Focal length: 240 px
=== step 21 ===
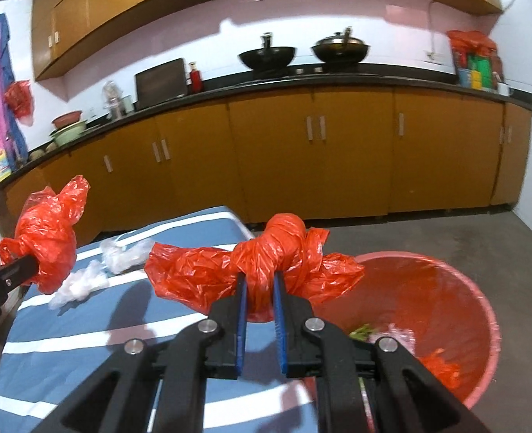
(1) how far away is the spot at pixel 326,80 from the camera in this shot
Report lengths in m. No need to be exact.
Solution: 0.88 m
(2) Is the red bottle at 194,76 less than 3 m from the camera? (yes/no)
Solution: Yes
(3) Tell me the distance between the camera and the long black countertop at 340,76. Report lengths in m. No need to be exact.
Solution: 0.86 m
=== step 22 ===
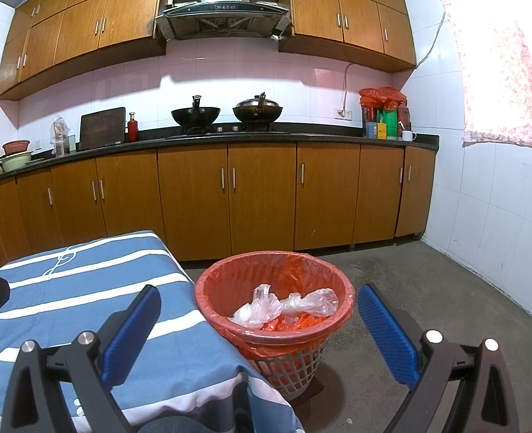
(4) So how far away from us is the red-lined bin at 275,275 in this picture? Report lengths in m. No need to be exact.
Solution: 0.55 m
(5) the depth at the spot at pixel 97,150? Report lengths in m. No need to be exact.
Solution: 1.05 m
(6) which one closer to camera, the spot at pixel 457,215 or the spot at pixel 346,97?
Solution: The spot at pixel 457,215
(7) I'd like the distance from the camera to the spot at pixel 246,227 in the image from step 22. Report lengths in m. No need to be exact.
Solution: 1.37 m
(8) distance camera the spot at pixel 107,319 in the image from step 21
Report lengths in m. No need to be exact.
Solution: 0.29 m
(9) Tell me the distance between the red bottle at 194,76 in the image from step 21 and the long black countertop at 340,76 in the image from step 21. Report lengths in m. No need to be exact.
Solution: 0.96 m
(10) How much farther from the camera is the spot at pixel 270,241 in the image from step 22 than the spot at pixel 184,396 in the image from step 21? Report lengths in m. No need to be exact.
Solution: 1.38 m
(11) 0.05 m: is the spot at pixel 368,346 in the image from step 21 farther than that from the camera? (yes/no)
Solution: Yes
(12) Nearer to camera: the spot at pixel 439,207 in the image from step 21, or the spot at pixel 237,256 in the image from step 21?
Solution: The spot at pixel 237,256 in the image from step 21
